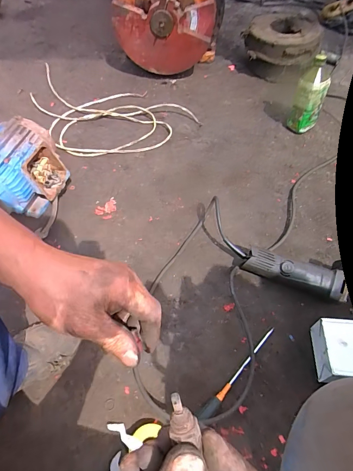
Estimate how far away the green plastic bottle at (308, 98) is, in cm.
92.1
